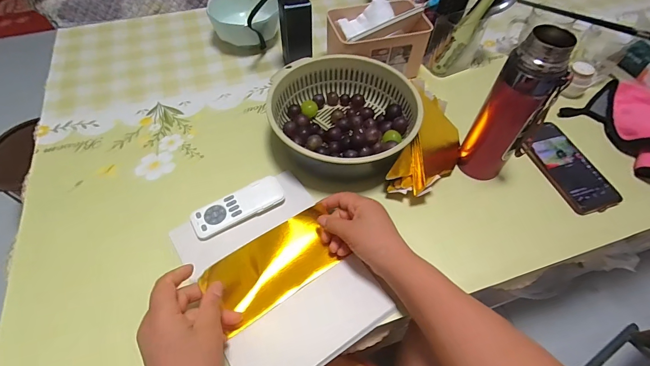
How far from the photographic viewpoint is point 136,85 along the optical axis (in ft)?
2.099

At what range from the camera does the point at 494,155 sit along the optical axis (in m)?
0.480

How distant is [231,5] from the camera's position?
698 mm

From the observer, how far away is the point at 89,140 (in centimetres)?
56.0

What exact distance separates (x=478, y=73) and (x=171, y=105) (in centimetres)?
60.1

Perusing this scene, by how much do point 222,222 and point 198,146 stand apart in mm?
166

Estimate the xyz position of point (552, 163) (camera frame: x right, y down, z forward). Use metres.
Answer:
(0.351, -0.030, 0.526)

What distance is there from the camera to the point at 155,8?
113.8 cm

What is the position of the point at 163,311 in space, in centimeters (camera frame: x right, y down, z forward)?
(-15.0, 11.9, 31.6)

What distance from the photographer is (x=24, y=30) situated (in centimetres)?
180.7

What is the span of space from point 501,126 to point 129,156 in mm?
551

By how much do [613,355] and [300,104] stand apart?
0.976 m

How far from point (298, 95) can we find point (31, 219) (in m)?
0.420

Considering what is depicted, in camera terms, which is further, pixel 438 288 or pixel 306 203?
pixel 306 203

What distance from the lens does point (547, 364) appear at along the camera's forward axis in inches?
12.32

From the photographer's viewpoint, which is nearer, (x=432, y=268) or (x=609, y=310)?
(x=432, y=268)

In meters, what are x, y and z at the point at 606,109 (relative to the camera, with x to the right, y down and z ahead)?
(0.490, -0.128, 0.594)

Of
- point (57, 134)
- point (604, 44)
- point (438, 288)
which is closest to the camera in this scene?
point (438, 288)

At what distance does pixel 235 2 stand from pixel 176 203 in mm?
451

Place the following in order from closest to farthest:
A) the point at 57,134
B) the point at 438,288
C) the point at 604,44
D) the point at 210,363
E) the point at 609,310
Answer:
the point at 210,363 < the point at 438,288 < the point at 57,134 < the point at 604,44 < the point at 609,310

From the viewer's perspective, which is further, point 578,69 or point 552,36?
point 578,69

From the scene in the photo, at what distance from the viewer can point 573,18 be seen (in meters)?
0.623

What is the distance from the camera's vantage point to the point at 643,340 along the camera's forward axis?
82.4 cm
